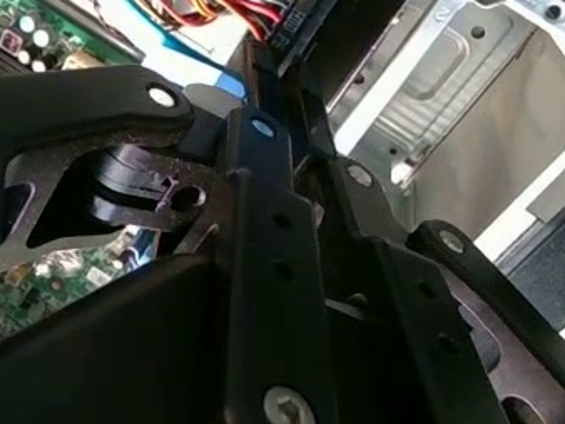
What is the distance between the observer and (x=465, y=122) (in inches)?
11.98

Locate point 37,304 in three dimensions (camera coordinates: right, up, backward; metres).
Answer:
(-0.151, -0.057, -0.404)

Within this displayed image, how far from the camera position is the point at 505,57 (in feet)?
0.970

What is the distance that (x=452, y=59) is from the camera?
30.1 centimetres

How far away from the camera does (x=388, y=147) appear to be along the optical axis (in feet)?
1.073

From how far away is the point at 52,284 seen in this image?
15.49 inches

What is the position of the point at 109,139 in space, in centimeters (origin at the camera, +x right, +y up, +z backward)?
(-2.6, 1.1, -9.9)

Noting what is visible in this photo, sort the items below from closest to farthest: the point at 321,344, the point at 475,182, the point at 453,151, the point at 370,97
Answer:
the point at 321,344 → the point at 370,97 → the point at 475,182 → the point at 453,151

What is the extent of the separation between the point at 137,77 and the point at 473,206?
16.1 cm

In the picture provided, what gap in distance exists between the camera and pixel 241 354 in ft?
0.235

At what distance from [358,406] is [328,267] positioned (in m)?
0.034

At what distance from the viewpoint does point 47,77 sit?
9.8cm

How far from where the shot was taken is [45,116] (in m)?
0.090

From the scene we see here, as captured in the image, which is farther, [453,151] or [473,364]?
[453,151]

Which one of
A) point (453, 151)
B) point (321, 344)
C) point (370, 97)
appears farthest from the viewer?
point (453, 151)

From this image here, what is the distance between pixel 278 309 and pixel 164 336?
0.014 meters

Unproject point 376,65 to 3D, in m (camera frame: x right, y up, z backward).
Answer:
(0.022, 0.035, -0.157)

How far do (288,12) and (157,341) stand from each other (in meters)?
0.095

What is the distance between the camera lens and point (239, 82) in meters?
0.145

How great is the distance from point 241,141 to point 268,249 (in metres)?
0.030

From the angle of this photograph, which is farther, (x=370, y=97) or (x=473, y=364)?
(x=370, y=97)

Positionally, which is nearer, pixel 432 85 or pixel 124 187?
pixel 124 187
